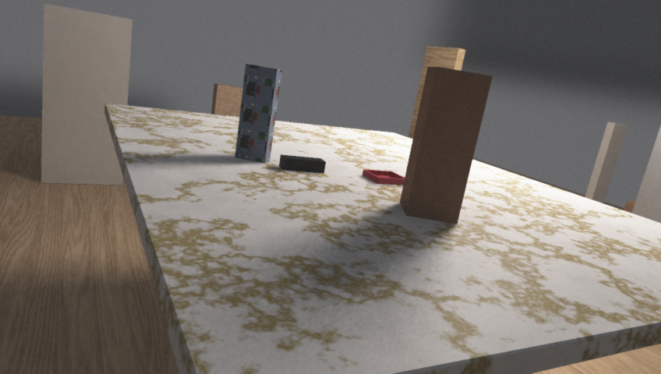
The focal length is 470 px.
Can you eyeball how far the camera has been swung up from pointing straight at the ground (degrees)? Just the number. 76
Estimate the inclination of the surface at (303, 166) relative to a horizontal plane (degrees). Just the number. 90
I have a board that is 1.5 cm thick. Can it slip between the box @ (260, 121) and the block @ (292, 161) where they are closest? Yes
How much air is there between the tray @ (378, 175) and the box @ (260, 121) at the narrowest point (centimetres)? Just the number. 20.2
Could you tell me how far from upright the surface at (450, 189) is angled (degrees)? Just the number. 0
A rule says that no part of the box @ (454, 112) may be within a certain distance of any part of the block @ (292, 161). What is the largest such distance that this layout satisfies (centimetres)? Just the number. 19.9
